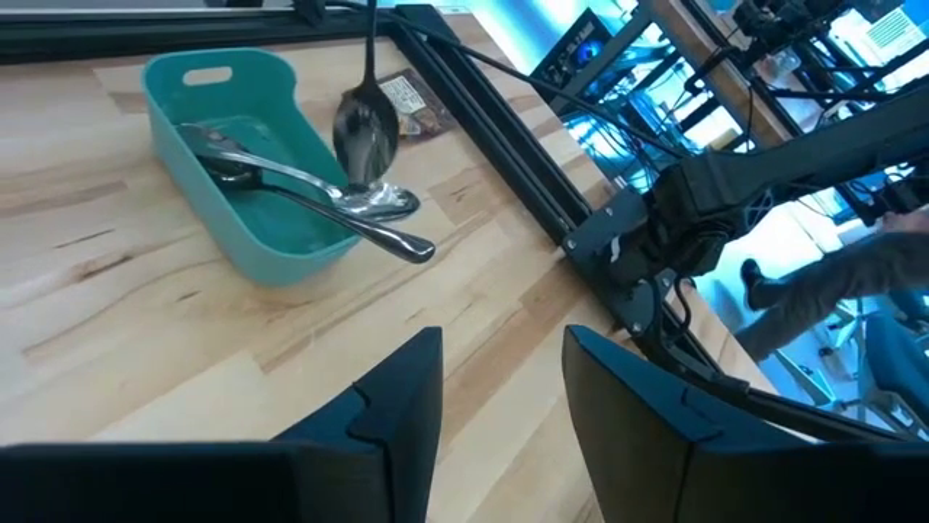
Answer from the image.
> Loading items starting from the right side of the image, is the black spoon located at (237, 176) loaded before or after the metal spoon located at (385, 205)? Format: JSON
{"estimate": "after"}
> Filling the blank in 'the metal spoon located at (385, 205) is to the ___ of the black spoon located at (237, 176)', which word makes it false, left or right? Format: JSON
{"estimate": "left"}
